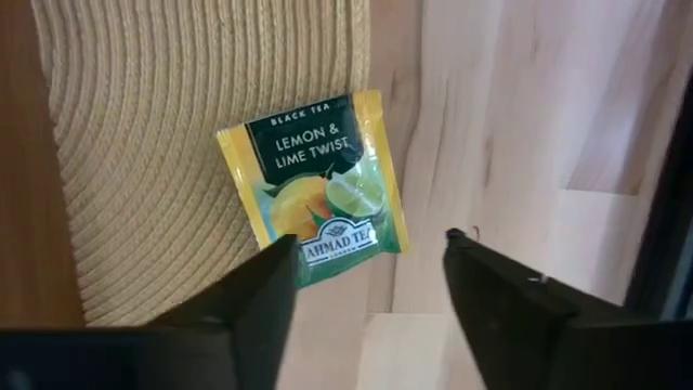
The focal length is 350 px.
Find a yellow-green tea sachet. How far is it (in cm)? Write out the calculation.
Location: (309, 160)
Opposite edges: (296, 108), (343, 271)
Apparent span = √((343 - 296)² + (271 - 108)²) = 170 px
Actual span ≈ 7.2 cm
Distance = focal length × actual span / apparent span = 350 × 7.2 / 170 = 14.8 cm
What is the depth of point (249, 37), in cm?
13.7
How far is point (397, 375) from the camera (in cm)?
18.2
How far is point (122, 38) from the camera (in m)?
0.133
